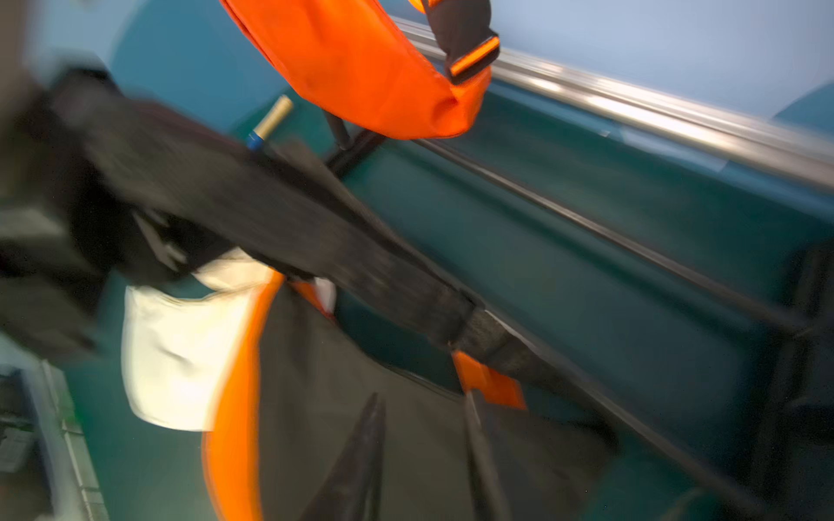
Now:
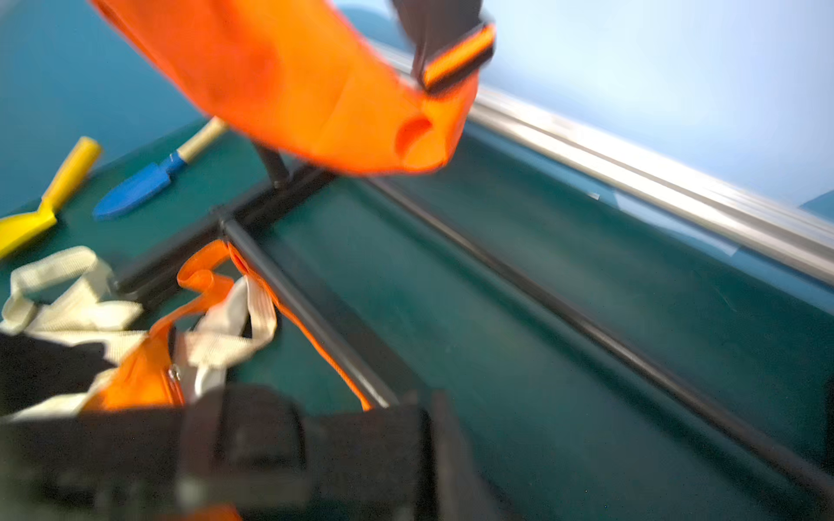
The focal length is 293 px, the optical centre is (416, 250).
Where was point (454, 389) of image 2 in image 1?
[495, 282]
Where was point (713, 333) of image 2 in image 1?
[699, 231]
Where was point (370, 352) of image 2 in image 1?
[431, 263]
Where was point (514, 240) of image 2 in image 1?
[536, 175]
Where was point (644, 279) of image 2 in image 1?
[645, 196]
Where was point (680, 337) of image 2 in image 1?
[672, 236]
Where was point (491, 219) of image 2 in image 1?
[516, 161]
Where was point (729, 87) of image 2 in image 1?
[709, 27]
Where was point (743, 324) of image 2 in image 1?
[726, 223]
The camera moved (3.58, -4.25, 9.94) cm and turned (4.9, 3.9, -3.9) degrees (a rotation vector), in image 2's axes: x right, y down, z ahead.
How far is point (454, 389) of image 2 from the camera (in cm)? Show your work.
Same point in image 1: (495, 282)
Lens distortion: small, but non-square pixels can throw off triangulation
Depth: about 26.3 cm
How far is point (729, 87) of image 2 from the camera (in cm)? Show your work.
Same point in image 1: (709, 27)
Lens distortion: small, but non-square pixels can throw off triangulation
Depth: about 25.3 cm
